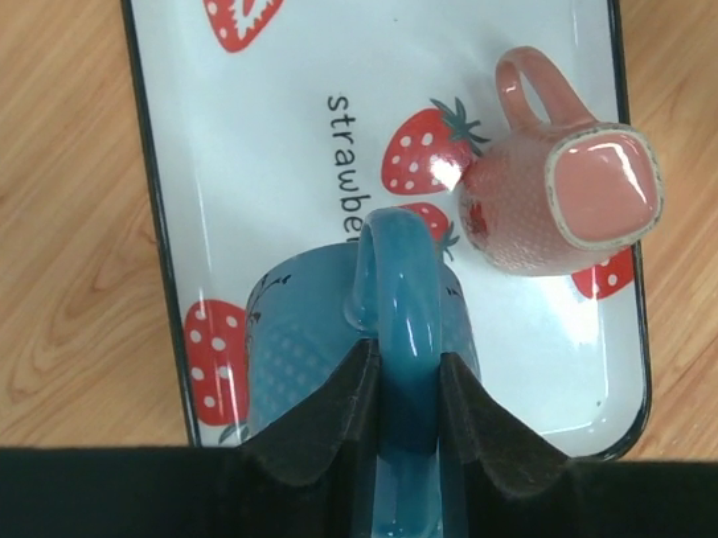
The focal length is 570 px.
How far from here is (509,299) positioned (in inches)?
13.05

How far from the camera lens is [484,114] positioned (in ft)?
1.071

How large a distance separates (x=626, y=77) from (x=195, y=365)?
290 millimetres

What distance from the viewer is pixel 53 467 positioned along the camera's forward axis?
35 millimetres

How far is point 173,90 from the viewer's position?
0.319 metres

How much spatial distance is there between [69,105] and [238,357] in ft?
0.540

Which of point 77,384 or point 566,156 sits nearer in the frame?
point 566,156

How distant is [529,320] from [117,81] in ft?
0.878

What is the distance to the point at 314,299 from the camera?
17.3cm

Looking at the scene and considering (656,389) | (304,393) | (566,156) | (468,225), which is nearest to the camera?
(304,393)

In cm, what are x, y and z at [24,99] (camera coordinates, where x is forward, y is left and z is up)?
(32.5, 17.9, 9.1)

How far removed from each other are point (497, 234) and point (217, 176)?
0.157 metres

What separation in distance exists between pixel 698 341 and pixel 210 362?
0.295 metres

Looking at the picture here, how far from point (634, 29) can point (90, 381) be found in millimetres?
375

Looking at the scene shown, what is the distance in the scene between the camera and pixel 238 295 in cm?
32.8

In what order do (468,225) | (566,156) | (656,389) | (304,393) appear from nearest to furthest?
(304,393), (566,156), (468,225), (656,389)

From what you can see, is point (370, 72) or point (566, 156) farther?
point (370, 72)

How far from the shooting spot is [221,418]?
1.071 feet

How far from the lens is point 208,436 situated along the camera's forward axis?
32.3 centimetres

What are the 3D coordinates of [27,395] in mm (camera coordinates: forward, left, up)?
(332, 184, -71)

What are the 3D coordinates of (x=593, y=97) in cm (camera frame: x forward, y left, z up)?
(32.4, -13.7, 10.1)

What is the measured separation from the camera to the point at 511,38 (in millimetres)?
324

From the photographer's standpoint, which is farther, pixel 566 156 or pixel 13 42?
pixel 13 42
